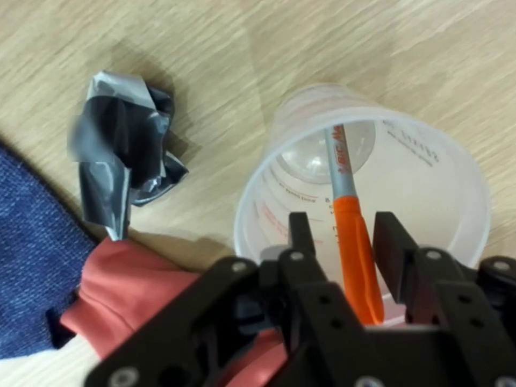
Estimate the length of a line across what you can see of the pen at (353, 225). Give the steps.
True size ≈ 1.4 cm
Endpoints: (335, 229), (365, 223)
Size in pixels = sqrt((365 - 335)^2 + (229 - 223)^2) = 31 px
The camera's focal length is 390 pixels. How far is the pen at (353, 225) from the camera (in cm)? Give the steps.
Depth = focal length * true size / size in pixels = 390 * 1.4 / 31 = 17.6 cm
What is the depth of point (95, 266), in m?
0.26
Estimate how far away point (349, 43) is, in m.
0.22
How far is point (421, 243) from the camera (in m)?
0.18
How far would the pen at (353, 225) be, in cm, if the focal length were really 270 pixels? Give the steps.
Depth = focal length * true size / size in pixels = 270 * 1.4 / 31 = 12.2 cm
